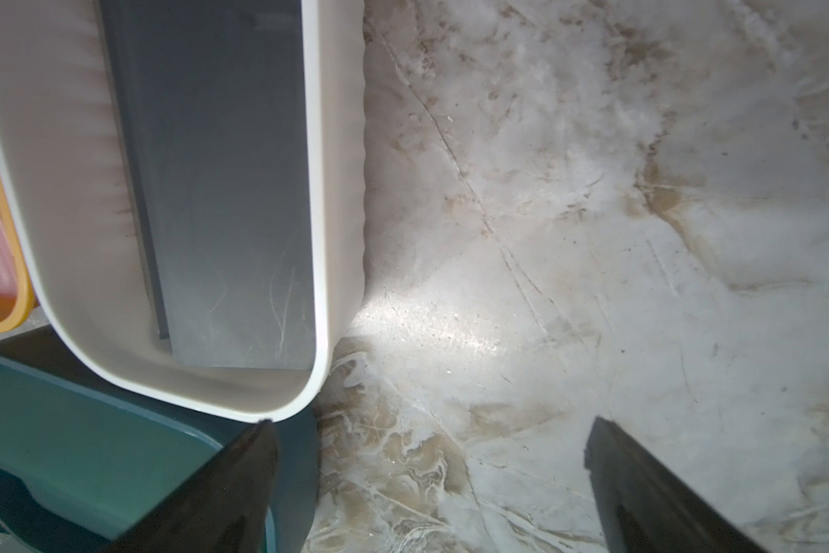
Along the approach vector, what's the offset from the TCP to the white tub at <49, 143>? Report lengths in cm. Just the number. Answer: 10.5
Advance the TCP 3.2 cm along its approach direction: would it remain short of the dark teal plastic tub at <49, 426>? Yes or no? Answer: yes
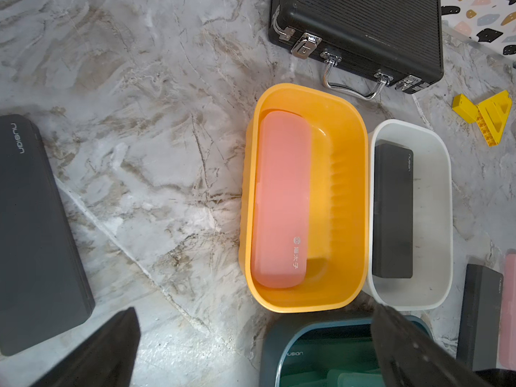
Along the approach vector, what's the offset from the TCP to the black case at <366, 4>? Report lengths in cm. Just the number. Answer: 35.7
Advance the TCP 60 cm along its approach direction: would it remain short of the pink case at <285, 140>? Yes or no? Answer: no
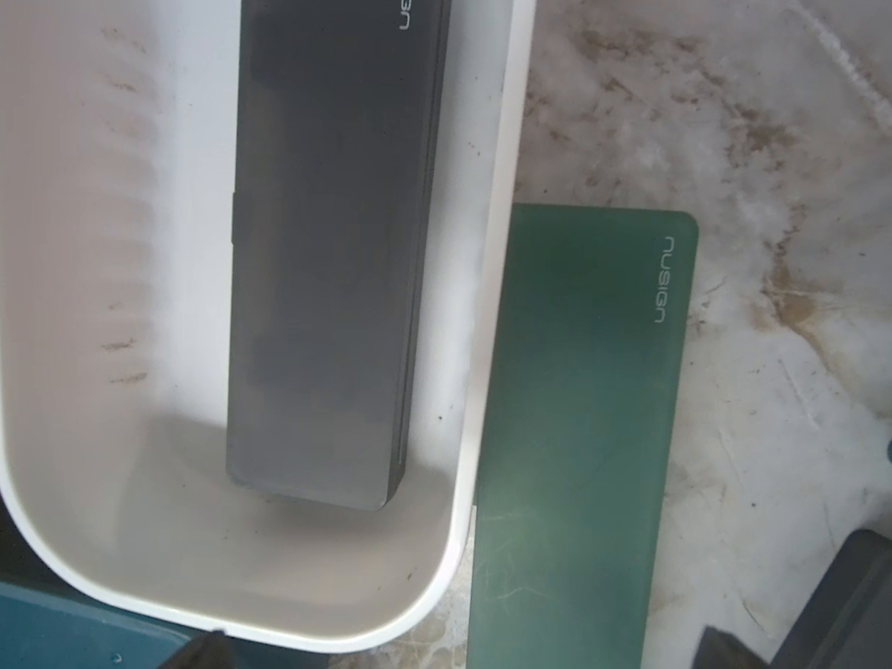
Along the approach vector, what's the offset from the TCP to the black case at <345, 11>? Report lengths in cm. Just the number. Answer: 13.5
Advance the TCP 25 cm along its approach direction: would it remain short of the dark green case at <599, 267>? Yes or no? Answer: no
